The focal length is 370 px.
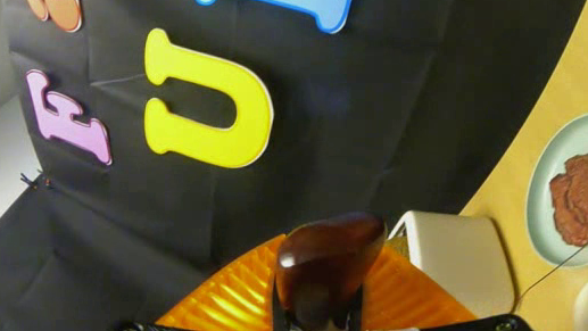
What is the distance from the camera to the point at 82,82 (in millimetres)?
797

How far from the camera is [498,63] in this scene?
51.6cm

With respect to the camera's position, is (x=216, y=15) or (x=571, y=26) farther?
(x=216, y=15)

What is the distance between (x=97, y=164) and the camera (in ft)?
3.078

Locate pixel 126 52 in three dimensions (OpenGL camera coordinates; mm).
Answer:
(-370, 257, -704)

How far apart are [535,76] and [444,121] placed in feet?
0.620

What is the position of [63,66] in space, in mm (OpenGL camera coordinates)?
(-608, 250, -788)

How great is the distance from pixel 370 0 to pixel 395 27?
65 mm

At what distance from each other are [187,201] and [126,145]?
0.223m

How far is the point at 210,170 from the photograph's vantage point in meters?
0.832

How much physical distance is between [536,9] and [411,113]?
30.1cm

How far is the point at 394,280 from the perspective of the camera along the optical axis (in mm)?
99

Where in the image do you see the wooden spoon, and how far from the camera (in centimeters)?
(328,262), 8.1 centimeters

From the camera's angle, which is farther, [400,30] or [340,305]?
[400,30]

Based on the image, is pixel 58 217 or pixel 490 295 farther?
pixel 58 217

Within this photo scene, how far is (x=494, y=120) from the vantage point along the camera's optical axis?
0.586 meters

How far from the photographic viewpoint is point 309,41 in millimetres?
588

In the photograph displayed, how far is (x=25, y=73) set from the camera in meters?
0.855
